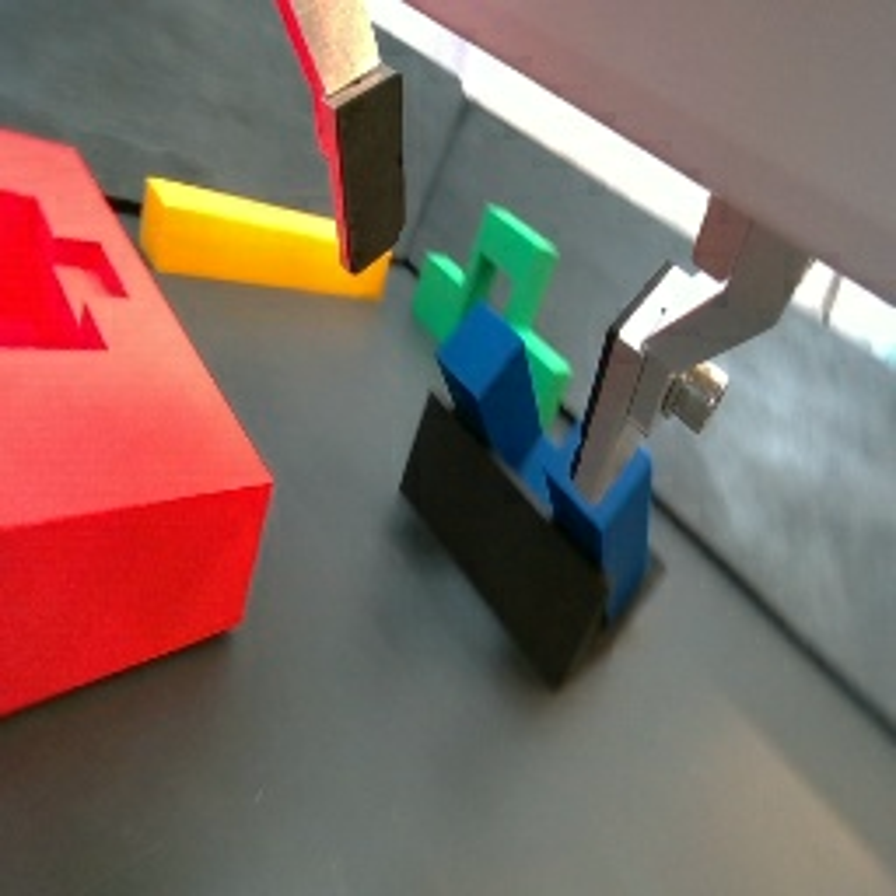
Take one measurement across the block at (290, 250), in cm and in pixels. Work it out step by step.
Actual size ≈ 20.0 cm
Edge pixels: (140, 221), (387, 270)
Size in the image = sqrt((387 - 140)^2 + (270 - 221)^2) = 252 px
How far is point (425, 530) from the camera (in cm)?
29.2
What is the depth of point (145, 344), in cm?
19.7
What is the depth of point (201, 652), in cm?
18.8
